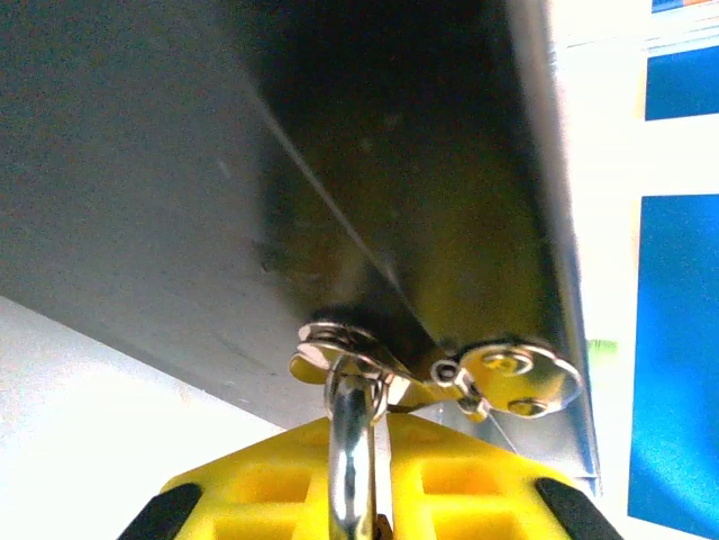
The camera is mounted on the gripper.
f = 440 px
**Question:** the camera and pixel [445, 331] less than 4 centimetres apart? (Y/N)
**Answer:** N

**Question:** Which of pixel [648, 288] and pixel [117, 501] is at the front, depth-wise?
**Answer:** pixel [117, 501]

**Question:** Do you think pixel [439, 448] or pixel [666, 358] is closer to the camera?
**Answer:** pixel [439, 448]

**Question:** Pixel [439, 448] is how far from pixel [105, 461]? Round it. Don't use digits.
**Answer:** nine centimetres

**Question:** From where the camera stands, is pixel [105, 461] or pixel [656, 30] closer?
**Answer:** pixel [105, 461]

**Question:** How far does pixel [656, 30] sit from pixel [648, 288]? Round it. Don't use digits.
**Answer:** thirty-six centimetres

